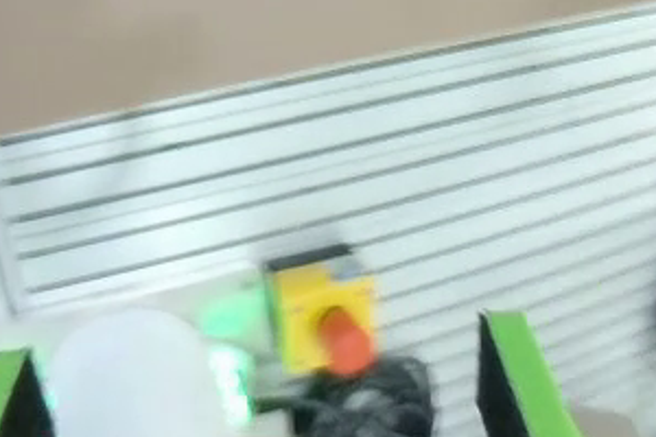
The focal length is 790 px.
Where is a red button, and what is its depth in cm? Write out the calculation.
Location: (346, 344)
Opposite edges: (337, 306), (354, 372)
Size in the image = sqrt((354 - 337)**2 + (372 - 306)**2) = 68 px
Physical size ~ 5.2 cm
Distance from the camera = focal length * physical size / size in the image = 790 * 5.2 / 68 = 60.4 cm
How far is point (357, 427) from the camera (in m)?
0.679
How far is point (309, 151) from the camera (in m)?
0.612
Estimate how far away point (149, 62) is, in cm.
41.4
